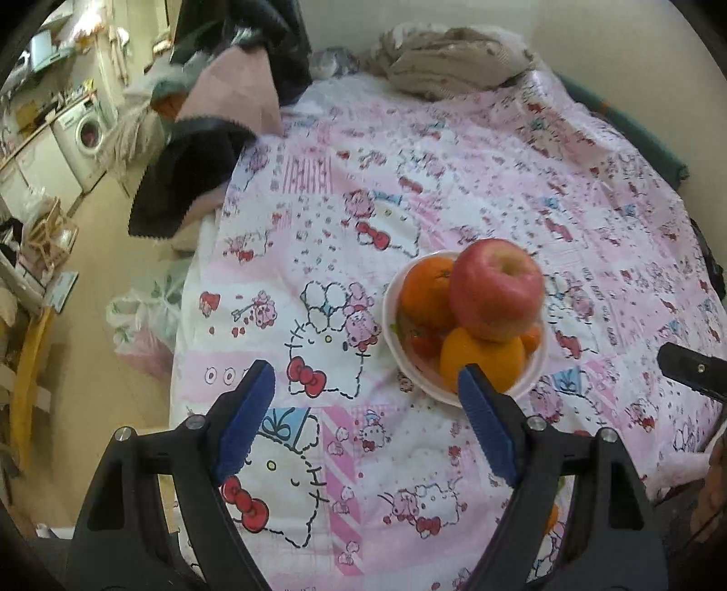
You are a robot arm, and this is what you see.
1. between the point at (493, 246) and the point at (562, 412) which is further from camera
The point at (562, 412).
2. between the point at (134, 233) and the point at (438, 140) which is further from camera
The point at (438, 140).
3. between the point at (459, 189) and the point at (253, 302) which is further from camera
The point at (459, 189).
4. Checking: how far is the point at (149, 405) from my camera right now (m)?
About 0.563 m.
